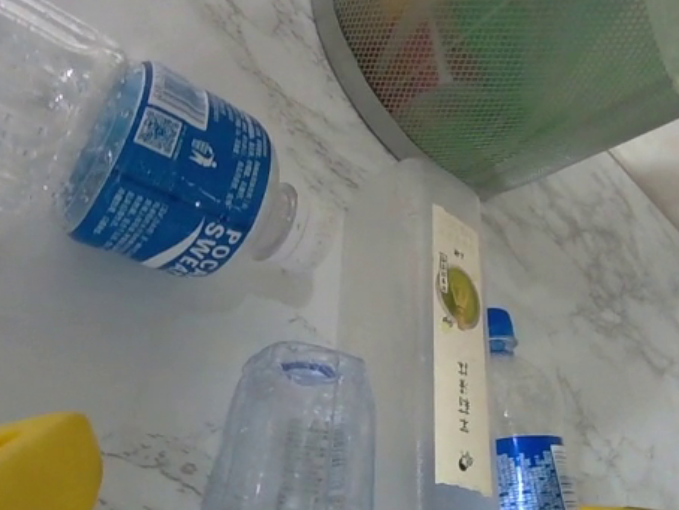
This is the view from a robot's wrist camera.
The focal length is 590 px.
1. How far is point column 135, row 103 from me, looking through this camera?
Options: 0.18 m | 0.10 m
0.18 m
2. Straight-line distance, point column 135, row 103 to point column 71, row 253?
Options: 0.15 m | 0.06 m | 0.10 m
0.06 m
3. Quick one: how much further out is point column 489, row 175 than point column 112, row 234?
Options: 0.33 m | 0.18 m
0.18 m
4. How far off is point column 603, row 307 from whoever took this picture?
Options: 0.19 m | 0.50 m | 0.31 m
0.50 m
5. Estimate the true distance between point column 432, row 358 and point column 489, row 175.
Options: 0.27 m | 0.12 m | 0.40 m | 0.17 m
0.17 m
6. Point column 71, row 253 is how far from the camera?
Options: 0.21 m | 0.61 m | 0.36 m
0.21 m
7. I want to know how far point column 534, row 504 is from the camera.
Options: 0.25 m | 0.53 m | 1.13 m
0.25 m
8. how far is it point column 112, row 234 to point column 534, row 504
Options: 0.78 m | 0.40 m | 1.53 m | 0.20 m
0.20 m
